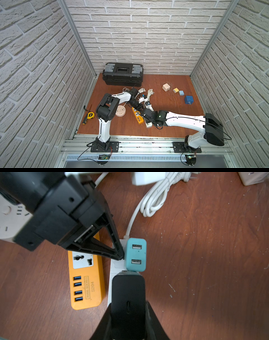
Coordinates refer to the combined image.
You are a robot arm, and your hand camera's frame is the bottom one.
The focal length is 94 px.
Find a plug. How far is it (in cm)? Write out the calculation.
Position in the image: (136, 254)
Edges: (124, 254), (146, 255)
Size in pixels = √((146 − 124)² + (255 − 254)²) = 22 px
Real size ≈ 2.6 cm
Depth = focal length × real size ÷ size in pixels = 94 × 2.6 ÷ 22 = 11.1 cm
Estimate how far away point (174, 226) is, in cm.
21.0
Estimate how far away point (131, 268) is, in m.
0.11
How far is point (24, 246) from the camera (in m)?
0.07
